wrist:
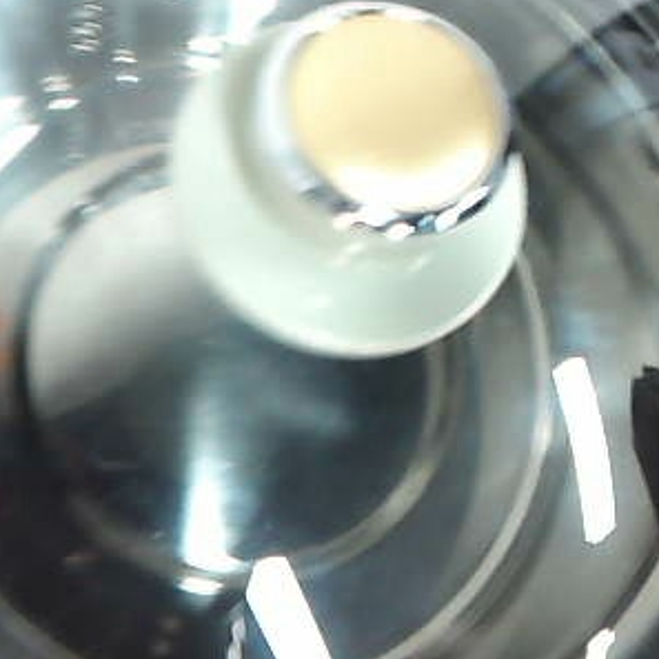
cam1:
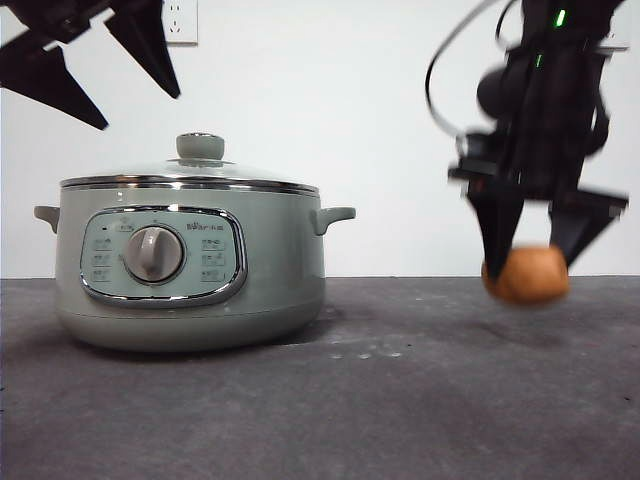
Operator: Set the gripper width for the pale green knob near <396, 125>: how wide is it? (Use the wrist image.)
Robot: 6 cm wide.
